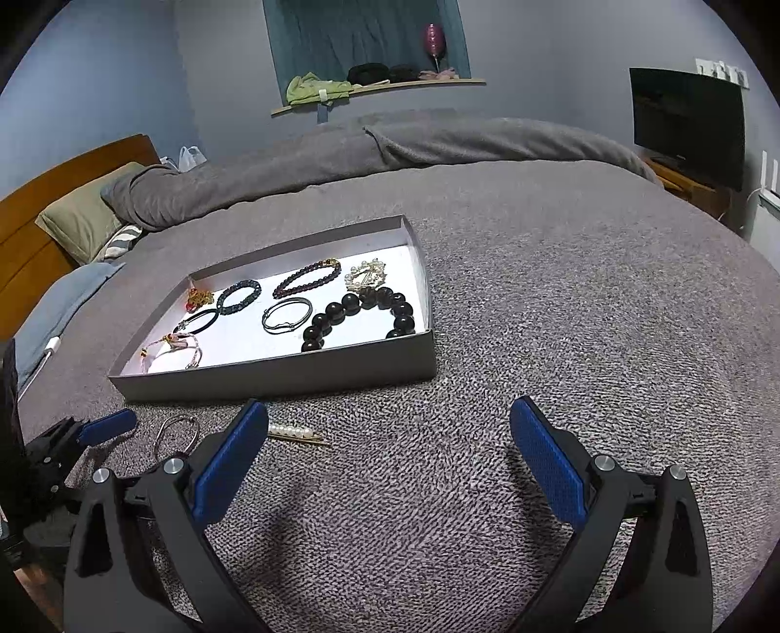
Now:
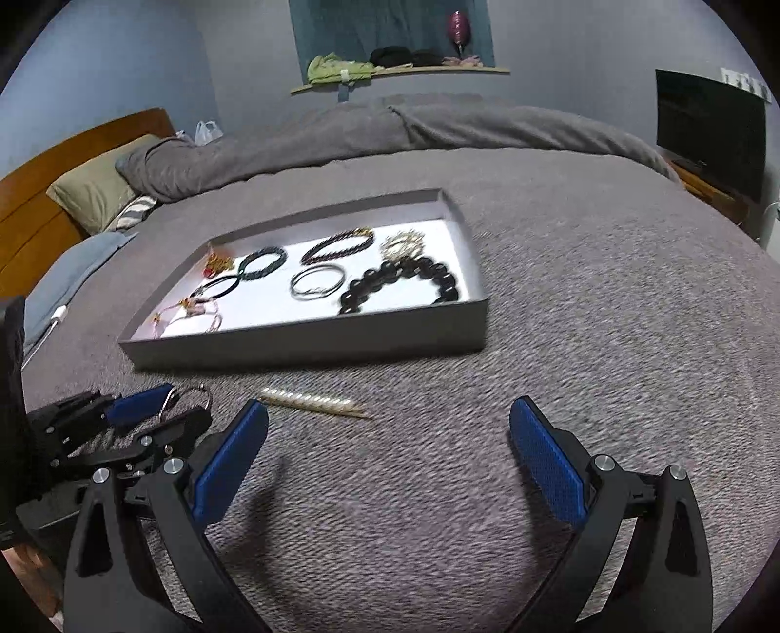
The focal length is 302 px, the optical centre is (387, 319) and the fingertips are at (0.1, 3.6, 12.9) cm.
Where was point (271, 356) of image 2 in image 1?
[243, 389]
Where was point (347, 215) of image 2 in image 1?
[316, 247]
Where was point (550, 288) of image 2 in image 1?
[506, 309]
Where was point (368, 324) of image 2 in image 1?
[327, 359]
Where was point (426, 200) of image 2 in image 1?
[389, 227]
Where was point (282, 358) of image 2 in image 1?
[253, 390]
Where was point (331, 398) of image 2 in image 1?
[294, 427]
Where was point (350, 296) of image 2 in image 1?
[312, 331]
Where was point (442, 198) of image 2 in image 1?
[405, 225]
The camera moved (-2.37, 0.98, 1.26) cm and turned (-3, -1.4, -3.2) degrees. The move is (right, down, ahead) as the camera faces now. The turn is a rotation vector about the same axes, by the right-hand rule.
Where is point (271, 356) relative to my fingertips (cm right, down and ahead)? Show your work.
Same point in image 1: (243, 389)
Lens distortion: too large to triangulate
Estimated depth: about 16.9 cm
Right of the camera: about -6.9 cm
Down from the camera: about 2.2 cm
Offset = (right, down, depth) - fingertips = (-6.9, 2.2, 16.9) - (0.1, 3.6, 12.9) = (-7.0, -1.4, 4.0) cm
Between the fingers? no
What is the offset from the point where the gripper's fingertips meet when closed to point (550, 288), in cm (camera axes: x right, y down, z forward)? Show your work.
Same point in image 1: (506, 309)
Lens distortion: too large to triangulate
Estimated depth: about 19.2 cm
Right of the camera: about 11.6 cm
Down from the camera: about -2.2 cm
Offset = (right, down, depth) - fingertips = (11.6, -2.2, 19.2) - (0.1, 3.6, 12.9) = (11.5, -5.8, 6.3) cm
Between the fingers? no
